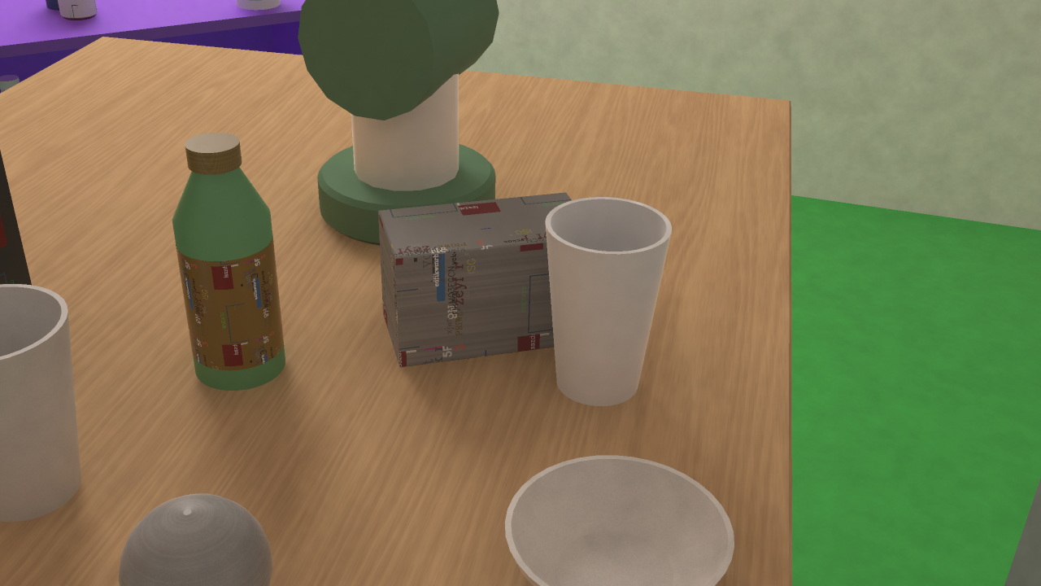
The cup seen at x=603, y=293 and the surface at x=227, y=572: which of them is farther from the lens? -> cup seen at x=603, y=293
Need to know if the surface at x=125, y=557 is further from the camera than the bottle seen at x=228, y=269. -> No.
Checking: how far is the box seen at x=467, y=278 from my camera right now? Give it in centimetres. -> 67.8
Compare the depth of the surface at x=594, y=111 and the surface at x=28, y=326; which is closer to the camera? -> surface at x=28, y=326
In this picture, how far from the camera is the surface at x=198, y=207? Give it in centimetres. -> 61.9
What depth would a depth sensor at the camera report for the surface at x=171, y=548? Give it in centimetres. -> 46.8
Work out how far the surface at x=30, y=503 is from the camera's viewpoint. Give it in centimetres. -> 56.5
